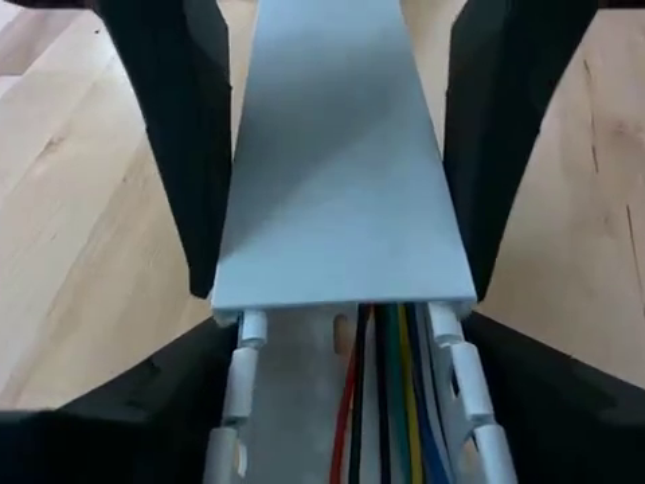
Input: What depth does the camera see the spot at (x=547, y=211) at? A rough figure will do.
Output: about 0.16 metres
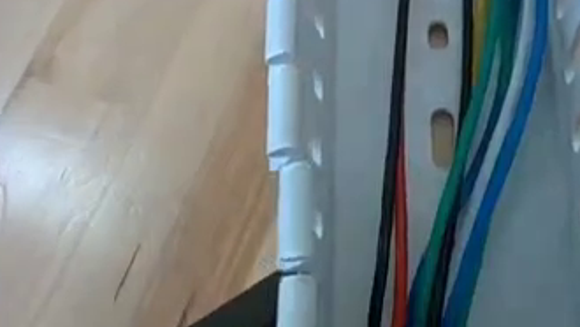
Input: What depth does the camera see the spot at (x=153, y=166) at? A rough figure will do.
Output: about 0.15 metres
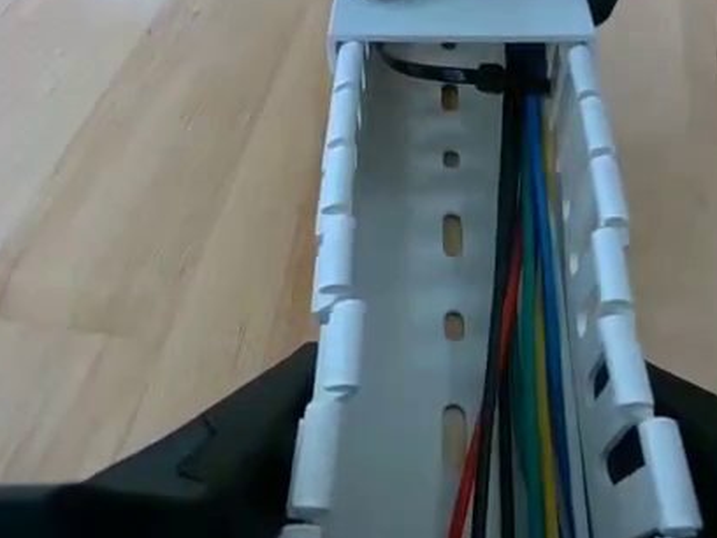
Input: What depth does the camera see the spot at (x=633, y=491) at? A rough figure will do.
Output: about 0.08 metres
